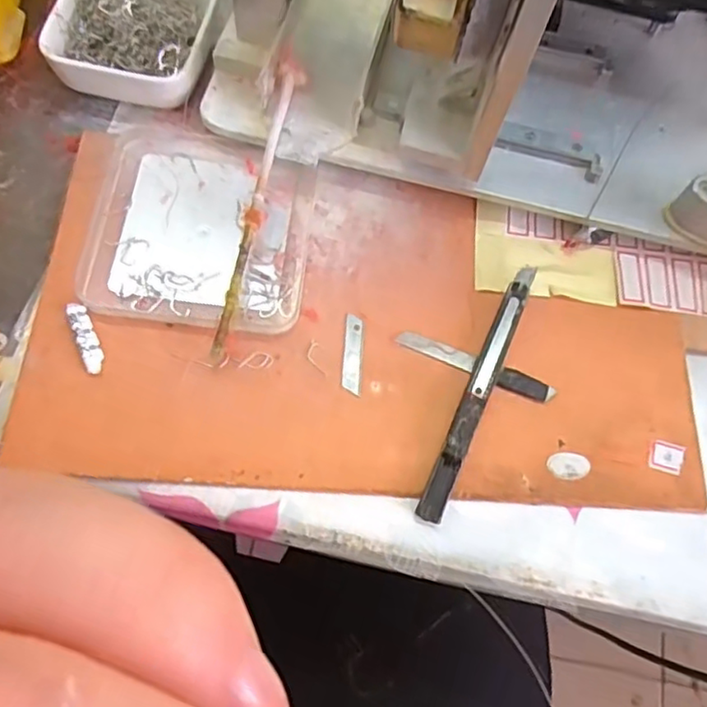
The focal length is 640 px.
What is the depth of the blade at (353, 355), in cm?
31.0
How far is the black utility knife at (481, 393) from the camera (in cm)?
30.5
